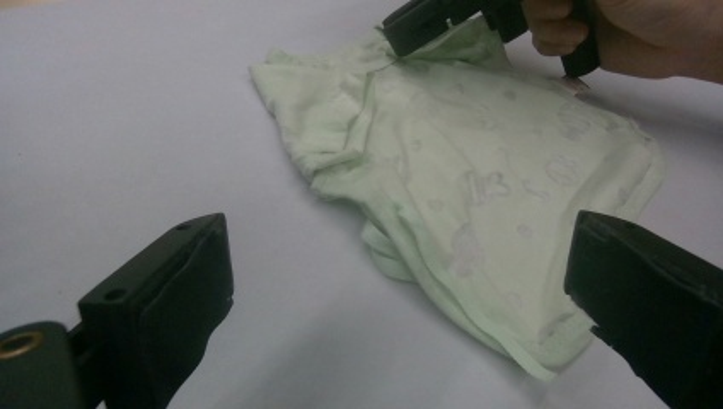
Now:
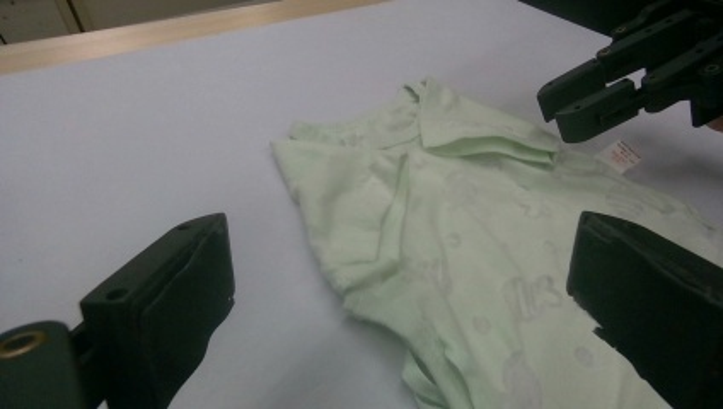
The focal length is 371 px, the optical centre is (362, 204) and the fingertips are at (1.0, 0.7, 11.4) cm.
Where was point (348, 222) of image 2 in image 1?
[319, 126]
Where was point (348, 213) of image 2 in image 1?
[319, 119]
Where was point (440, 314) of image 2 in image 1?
[397, 190]
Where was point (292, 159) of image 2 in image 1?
[268, 79]
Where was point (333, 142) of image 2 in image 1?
[306, 66]
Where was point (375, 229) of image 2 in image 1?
[343, 130]
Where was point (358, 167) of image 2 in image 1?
[329, 85]
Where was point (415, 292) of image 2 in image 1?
[376, 175]
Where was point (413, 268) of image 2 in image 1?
[376, 162]
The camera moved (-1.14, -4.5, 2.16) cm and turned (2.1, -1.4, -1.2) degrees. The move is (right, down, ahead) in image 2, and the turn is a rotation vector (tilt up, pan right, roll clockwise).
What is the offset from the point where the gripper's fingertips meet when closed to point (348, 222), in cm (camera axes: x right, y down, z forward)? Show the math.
Match in image 1: (319, 126)
Lens distortion: small
Without the rotation = (319, 126) rotated by (-2.1, 1.4, 1.2) degrees = (330, 139)
Shift in y = 139 - 222 = -83 px
Pixels from centre = 139 - 204 = -65 px
Depth = (focal length · move down - pixels from centre · move ahead) / shift = (371 · (-4.5) - (-65) · 2.16) / (-83) = (-1669.5 - (-140.4)) / (-83) = -1529.1 / (-83) = 18.4 cm
Right of the camera = (x - centre x) · depth / focal length = (348 - 362) · 18.4 / 371 = -0.7 cm
Down from the camera = (y - centre y) · depth / focal length = (222 - 204) · 18.4 / 371 = 0.9 cm
Offset = (right, down, depth) - fingertips = (-0.7, 0.9, 18.4) - (1.0, 0.7, 11.4) = (-1.7, 0.2, 7.0) cm
Between the fingers? no
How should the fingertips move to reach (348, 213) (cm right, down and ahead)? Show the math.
Match in image 1: (319, 119)
Lens distortion: small
Without the rotation = (319, 119) rotated by (-2.1, 1.4, 1.2) degrees = (330, 133)
Shift in y = 133 - 213 = -80 px
Pixels from centre = 133 - 204 = -71 px
Depth = (focal length · move down - pixels from centre · move ahead) / shift = (371 · (-4.5) - (-71) · 2.16) / (-80) = (-1669.5 - (-153.36)) / (-80) = -1516.14 / (-80) = 19.0 cm
Right of the camera = (x - centre x) · depth / focal length = (348 - 362) · 19.0 / 371 = -0.7 cm
Down from the camera = (y - centre y) · depth / focal length = (213 - 204) · 19.0 / 371 = 0.5 cm
Offset = (right, down, depth) - fingertips = (-0.7, 0.5, 19.0) - (1.0, 0.7, 11.4) = (-1.7, -0.2, 7.6) cm
Between the fingers? no
